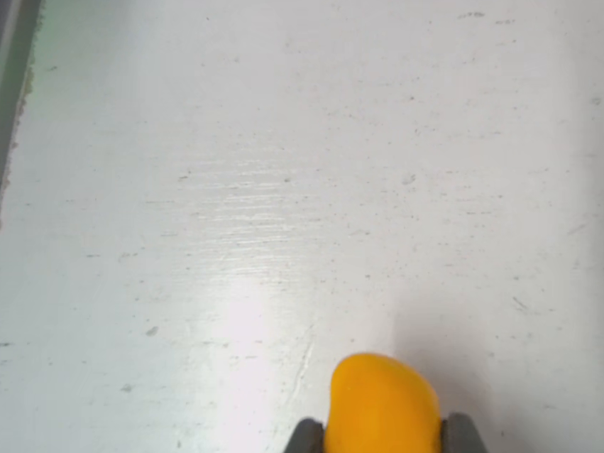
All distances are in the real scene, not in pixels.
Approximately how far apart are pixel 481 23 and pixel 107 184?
126 mm

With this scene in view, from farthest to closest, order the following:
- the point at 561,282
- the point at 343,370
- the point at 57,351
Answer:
1. the point at 57,351
2. the point at 561,282
3. the point at 343,370

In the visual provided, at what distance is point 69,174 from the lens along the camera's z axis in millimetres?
154

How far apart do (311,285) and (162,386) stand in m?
0.046

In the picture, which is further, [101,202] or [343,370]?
[101,202]

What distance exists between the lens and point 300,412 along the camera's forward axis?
4.92 inches

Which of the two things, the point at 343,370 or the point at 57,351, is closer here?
the point at 343,370

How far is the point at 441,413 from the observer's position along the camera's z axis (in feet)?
0.389

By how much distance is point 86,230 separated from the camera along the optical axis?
0.487 ft

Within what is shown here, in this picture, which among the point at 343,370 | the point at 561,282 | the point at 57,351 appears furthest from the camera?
the point at 57,351

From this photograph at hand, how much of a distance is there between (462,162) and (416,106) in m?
0.021

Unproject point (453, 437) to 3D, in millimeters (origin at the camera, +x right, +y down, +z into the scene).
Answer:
(27, 34, 87)

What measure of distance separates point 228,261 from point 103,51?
85 mm

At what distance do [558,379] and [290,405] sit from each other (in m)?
0.065

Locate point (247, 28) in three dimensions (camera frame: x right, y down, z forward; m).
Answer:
(-0.018, -0.063, 0.156)

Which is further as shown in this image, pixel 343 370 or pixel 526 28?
pixel 526 28

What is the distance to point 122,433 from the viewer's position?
0.436 feet

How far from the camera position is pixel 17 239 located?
151 millimetres

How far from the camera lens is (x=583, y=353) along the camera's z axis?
0.116 metres

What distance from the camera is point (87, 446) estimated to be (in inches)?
5.27

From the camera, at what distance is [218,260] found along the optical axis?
13.9 cm

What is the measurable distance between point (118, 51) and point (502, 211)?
0.133 m

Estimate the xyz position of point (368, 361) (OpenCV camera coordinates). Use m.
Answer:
(0.013, 0.023, 0.091)
